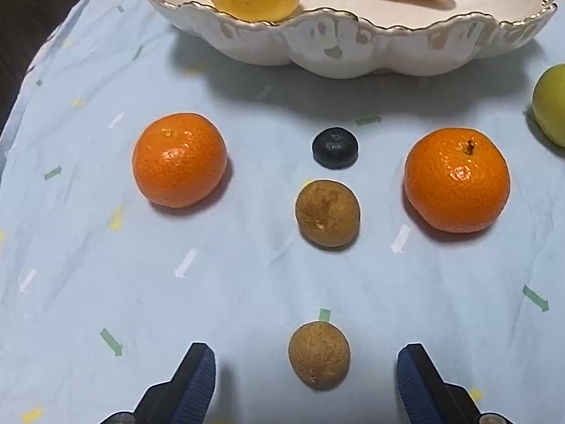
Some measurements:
Reading the photo as a north-up map, which of the blueberry or the brown longan would you reach first when walking in from its northern edge? -> The blueberry.
If the photo were read like a map with north at the top, which of the blueberry or the brown longan would be further south? -> The brown longan.
